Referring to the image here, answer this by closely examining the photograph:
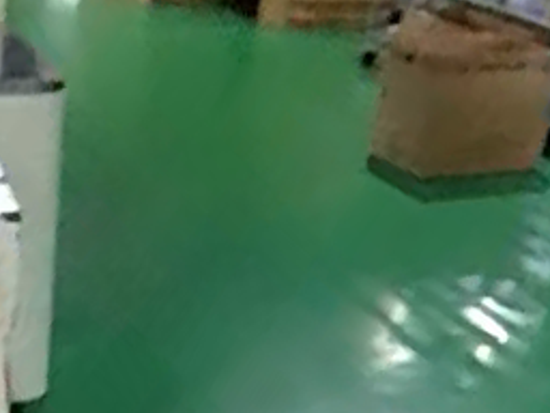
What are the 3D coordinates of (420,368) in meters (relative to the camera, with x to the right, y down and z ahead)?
(0.334, 0.374, 2.859)

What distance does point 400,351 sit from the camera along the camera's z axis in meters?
2.902

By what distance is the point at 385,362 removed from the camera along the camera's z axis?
2905mm

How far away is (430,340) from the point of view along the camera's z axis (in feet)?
9.616

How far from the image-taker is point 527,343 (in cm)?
290.2

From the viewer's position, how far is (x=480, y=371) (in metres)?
2.852

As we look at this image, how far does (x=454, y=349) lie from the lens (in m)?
2.898

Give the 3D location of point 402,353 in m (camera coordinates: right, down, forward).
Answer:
(0.299, 0.345, 2.902)

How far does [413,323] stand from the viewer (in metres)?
2.925

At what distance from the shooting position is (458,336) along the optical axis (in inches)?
115.74

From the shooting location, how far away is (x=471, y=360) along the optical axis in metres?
2.884
